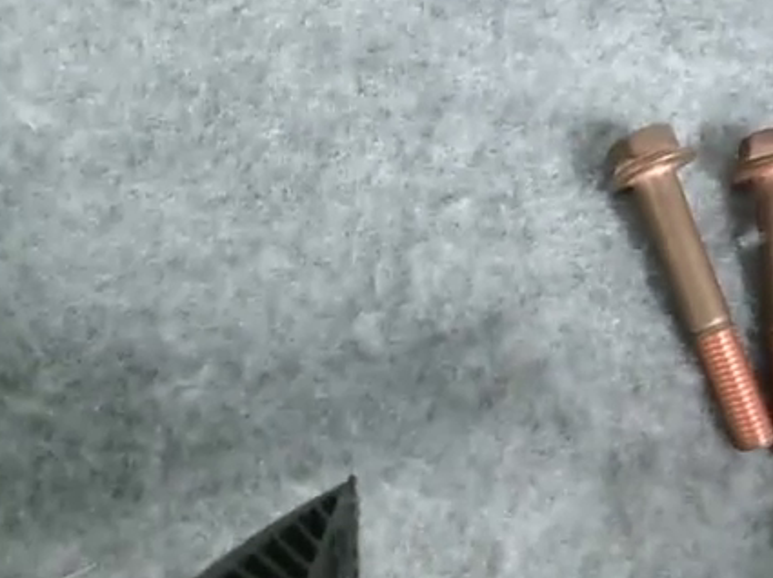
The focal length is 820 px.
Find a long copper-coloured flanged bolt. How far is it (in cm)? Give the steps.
Position in the image: (646, 160)
Edges: (642, 130), (733, 442)
Span in the image = √((733 − 642)² + (442 − 130)²) = 325 px
Actual span ≈ 7.4 cm
Depth = focal length × actual span / span in the image = 820 × 7.4 / 325 = 18.7 cm
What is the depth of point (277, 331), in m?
0.177
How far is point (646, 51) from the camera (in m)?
0.208
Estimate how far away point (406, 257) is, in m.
0.186
